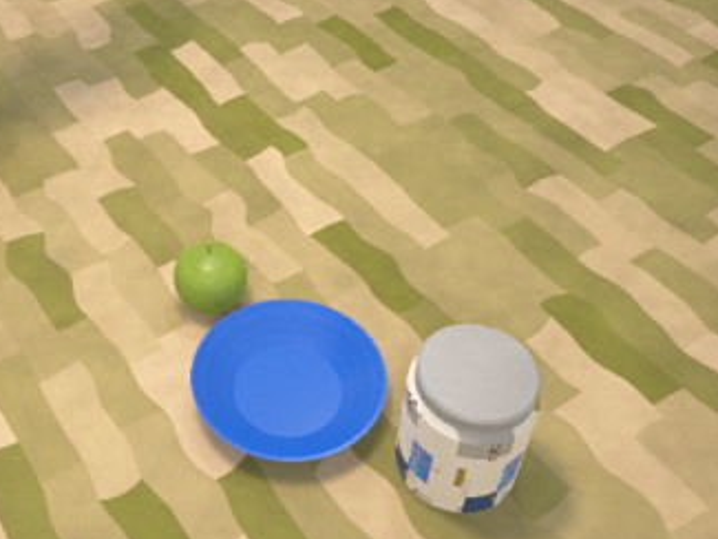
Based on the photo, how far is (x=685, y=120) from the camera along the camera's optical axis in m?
0.99

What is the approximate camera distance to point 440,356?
614mm

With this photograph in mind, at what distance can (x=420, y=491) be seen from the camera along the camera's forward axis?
0.66m

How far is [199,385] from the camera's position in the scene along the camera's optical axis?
0.69 meters

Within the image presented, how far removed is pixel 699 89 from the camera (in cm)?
102.5

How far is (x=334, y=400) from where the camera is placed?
28.00 inches

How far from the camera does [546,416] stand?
0.72 metres

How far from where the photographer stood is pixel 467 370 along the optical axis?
1.997 feet

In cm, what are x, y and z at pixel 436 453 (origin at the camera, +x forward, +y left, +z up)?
(61.7, -4.8, -11.8)

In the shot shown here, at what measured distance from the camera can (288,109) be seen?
3.140ft
